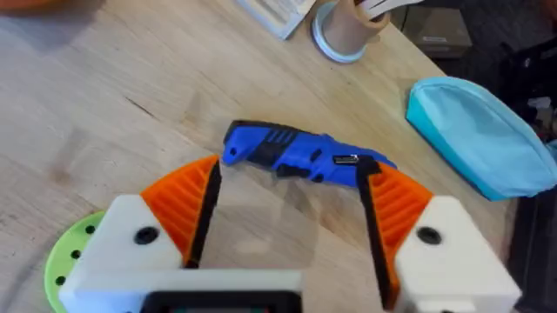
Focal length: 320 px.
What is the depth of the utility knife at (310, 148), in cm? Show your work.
Actual size: about 4.4 cm
Edge pixels: (304, 178), (314, 133)
Apparent size = sqrt((314 - 304)^2 + (178 - 133)^2) = 46 px
Depth = focal length * actual size / apparent size = 320 * 4.4 / 46 = 30.6 cm
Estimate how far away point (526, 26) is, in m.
2.380
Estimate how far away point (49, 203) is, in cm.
24.9
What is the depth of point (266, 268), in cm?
31.4
